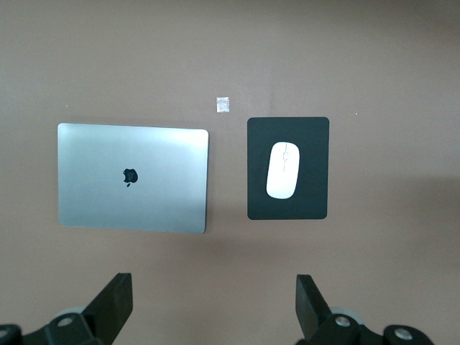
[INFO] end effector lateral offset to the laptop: 20.3 centimetres left
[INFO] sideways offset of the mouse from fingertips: 11.5 centimetres right
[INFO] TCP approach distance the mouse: 40.3 centimetres
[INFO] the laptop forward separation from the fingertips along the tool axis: 40.0 centimetres
